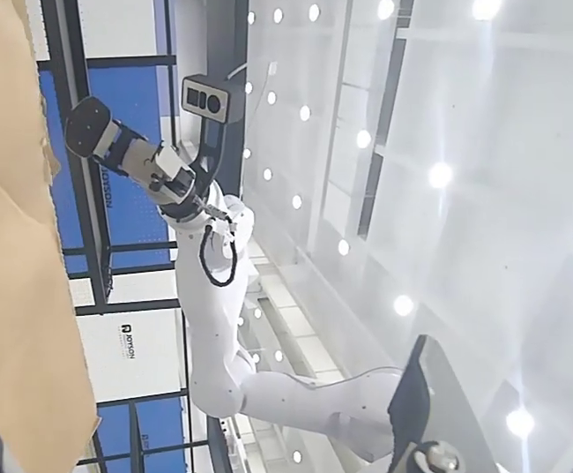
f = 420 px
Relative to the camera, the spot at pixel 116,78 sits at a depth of 273.3 centimeters.
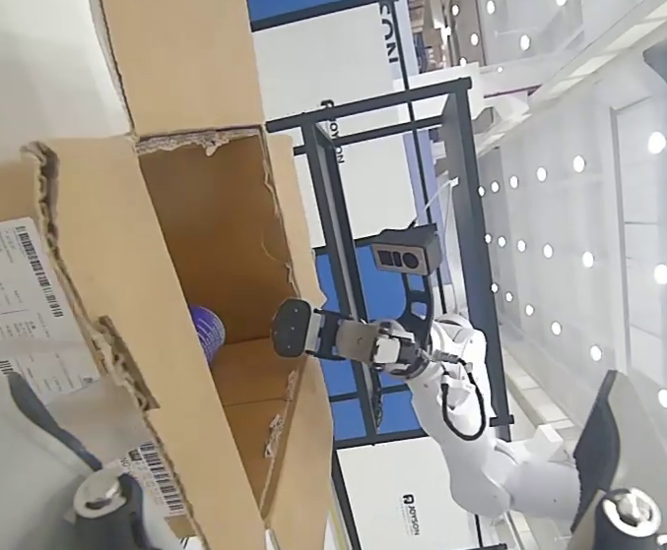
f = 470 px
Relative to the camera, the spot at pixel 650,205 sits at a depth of 488.7 centimeters.
